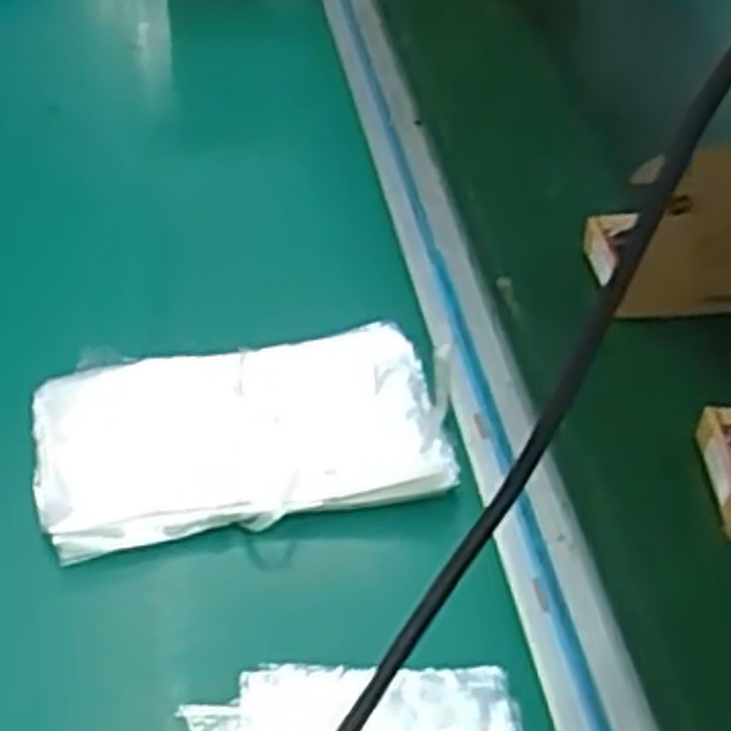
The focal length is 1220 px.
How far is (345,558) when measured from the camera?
635mm

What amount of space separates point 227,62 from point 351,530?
0.565m

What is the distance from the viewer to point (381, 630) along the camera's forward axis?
0.601m

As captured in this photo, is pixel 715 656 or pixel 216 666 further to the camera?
pixel 715 656

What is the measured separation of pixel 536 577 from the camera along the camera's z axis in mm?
625

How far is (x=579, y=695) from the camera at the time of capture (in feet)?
1.938

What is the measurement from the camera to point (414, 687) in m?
0.571

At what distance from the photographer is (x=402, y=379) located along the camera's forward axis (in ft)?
2.324

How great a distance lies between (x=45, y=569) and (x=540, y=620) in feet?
0.821

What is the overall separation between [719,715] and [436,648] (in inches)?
8.86

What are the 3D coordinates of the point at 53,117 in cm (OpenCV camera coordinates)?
(-24.8, -19.8, 96.2)

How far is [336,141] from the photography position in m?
0.985

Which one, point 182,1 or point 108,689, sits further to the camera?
point 182,1

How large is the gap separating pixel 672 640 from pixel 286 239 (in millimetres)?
411

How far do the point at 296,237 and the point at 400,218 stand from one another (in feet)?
0.261

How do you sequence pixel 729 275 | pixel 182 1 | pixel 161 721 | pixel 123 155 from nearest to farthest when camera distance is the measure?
pixel 161 721, pixel 729 275, pixel 123 155, pixel 182 1

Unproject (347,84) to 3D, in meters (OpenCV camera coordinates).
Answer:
(-0.017, -0.234, 1.035)

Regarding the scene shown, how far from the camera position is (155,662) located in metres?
0.571

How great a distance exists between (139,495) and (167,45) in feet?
1.792

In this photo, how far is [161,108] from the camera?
988 millimetres

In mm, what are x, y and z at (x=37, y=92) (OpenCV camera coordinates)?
(-262, -219, 967)

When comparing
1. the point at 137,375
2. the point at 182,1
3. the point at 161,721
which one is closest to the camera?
the point at 161,721

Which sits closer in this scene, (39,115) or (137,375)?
(137,375)
